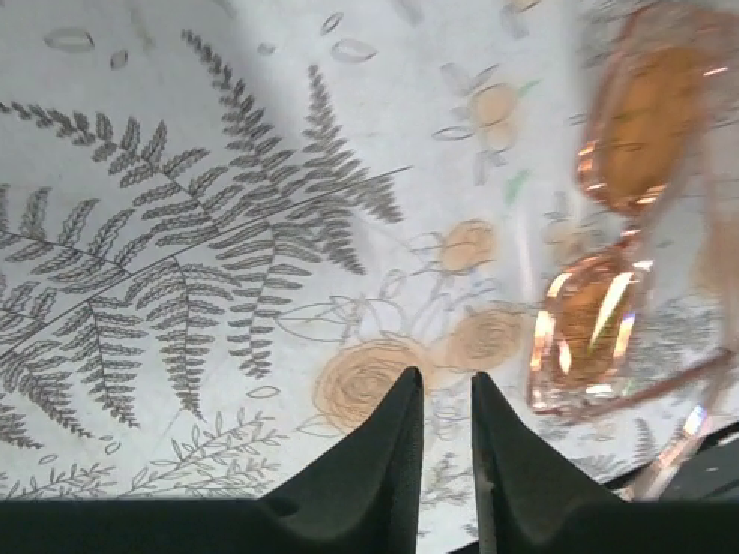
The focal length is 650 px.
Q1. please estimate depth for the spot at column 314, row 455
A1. Roughly 22.6 cm from the viewpoint.

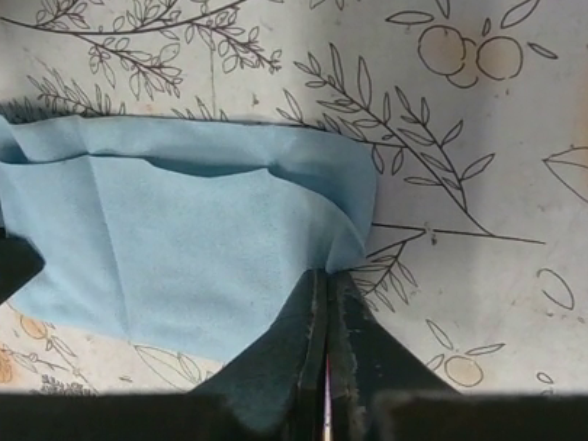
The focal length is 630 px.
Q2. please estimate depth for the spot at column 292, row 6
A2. Roughly 12.3 cm from the viewpoint.

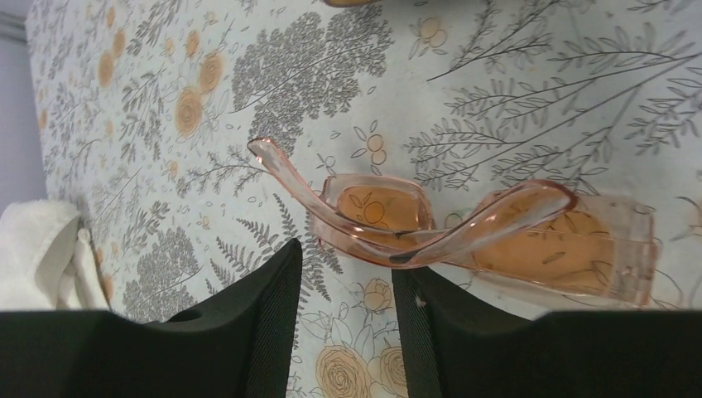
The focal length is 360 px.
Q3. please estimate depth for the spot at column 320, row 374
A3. Roughly 21.2 cm from the viewpoint.

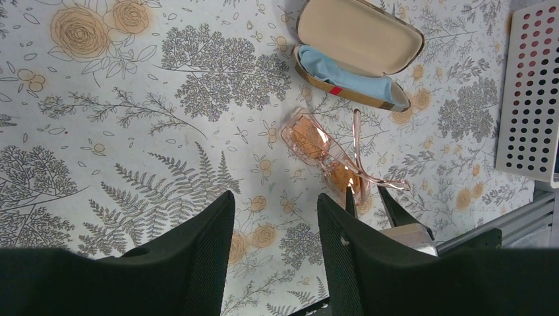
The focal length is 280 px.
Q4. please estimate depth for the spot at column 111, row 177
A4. Roughly 24.8 cm from the viewpoint.

